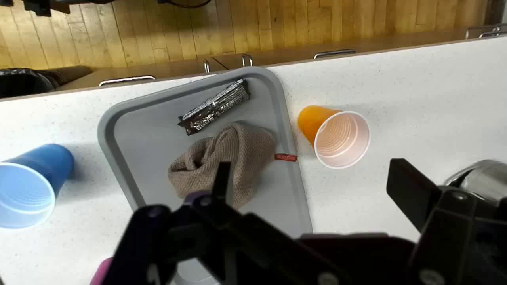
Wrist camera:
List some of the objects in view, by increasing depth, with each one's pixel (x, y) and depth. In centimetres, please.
1. blue plastic cup: [31, 182]; 41.5 cm
2. brown knit beanie: [249, 148]; 45.3 cm
3. silver snack bar wrapper: [207, 111]; 46.0 cm
4. gray tray: [139, 138]; 47.3 cm
5. orange plastic cup: [339, 139]; 49.5 cm
6. shiny metal object: [486, 179]; 62.3 cm

